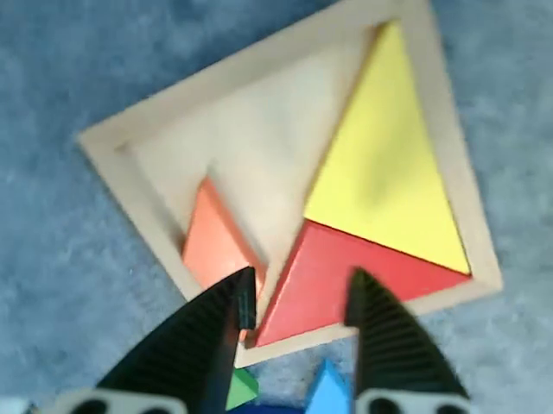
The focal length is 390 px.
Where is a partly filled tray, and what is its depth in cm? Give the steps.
Pixel: (113, 142)
Edges: (137, 229), (462, 134)
Span in pixels = √((462 − 137)² + (229 − 134)²) = 339 px
Physical span ≈ 12.1 cm
Distance = focal length × physical span / span in pixels = 390 × 12.1 / 339 = 13.9 cm
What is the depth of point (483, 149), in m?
0.137
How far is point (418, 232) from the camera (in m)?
0.141
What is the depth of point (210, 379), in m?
0.082
